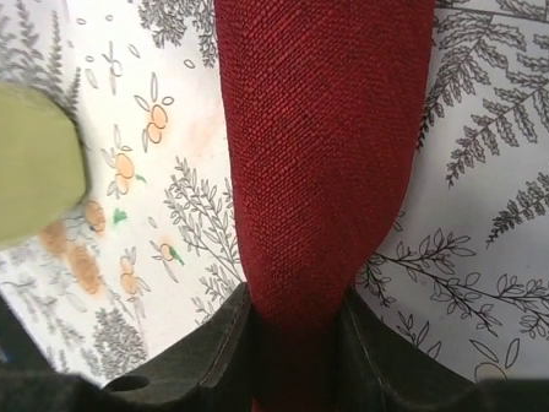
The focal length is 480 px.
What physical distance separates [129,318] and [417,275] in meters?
0.17

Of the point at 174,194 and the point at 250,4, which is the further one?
the point at 174,194

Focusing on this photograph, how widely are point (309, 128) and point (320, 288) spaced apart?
4.0 cm

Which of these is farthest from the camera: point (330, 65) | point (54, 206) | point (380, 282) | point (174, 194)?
point (54, 206)

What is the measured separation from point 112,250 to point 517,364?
0.632 feet

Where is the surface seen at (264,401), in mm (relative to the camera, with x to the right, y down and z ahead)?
(-3, 54, 130)

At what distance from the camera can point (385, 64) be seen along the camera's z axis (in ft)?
0.34

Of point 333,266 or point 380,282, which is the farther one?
point 380,282

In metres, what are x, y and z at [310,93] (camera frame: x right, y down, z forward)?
(0.008, -0.023, 0.101)

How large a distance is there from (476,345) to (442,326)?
0.033 feet

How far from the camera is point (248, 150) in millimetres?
110

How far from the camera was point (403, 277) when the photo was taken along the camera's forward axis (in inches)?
5.46

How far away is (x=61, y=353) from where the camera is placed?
323mm

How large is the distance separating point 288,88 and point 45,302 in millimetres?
279

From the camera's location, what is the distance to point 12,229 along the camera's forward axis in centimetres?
21.9

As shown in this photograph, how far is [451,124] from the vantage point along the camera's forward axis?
4.72 inches

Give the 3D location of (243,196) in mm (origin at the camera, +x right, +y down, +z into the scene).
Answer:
(-7, -2, 116)

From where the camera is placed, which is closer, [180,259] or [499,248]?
[499,248]

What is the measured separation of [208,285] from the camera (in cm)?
20.0

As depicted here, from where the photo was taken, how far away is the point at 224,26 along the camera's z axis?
10.6 cm

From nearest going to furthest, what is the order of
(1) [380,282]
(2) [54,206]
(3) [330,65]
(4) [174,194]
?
(3) [330,65] < (1) [380,282] < (4) [174,194] < (2) [54,206]

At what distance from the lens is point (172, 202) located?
20.4 cm

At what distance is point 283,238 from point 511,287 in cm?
6.0
